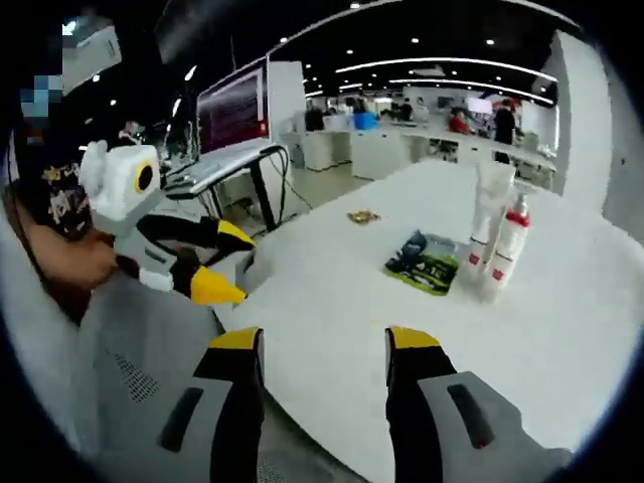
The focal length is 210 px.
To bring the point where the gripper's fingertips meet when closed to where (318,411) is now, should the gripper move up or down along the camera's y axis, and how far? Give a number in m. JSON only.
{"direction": "down", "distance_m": 0.125}

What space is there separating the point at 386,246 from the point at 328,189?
265.6 cm

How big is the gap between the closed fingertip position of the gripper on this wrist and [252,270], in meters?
0.104

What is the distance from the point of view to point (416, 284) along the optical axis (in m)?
0.300

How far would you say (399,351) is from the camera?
0.081m

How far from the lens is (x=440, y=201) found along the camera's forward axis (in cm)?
53.7

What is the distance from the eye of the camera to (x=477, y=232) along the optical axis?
0.772 ft

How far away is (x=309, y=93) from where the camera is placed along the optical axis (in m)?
4.636

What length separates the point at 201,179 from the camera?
332 mm

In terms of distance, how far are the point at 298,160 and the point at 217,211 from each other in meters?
3.082

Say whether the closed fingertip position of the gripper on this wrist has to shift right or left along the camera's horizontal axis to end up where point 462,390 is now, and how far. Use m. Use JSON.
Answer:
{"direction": "right", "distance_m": 0.037}

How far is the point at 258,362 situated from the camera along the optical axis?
0.080 meters

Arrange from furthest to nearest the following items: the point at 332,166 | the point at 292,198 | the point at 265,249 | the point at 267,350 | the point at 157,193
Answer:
the point at 332,166
the point at 292,198
the point at 265,249
the point at 267,350
the point at 157,193

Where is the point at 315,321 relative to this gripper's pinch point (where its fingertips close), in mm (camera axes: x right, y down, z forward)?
(-23, 59, 147)

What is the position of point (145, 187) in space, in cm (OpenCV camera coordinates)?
(-16.4, -4.6, 14.1)

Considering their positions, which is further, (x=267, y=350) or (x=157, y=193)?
(x=267, y=350)

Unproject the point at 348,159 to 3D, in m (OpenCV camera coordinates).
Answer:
(0.498, -1.578, 4.072)

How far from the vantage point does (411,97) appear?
14.812ft

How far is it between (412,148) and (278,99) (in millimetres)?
2966

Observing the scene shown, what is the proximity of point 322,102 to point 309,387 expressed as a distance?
591.7cm

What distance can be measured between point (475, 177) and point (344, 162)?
3592mm

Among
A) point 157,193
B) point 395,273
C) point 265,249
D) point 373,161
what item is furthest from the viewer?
point 373,161

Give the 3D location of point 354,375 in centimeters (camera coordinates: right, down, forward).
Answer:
(3.4, 15.3, 19.9)

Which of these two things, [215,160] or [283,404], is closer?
[283,404]

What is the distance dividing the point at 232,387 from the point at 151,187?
0.193m

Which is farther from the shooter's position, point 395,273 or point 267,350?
point 395,273

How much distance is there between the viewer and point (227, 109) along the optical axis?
48.8 cm
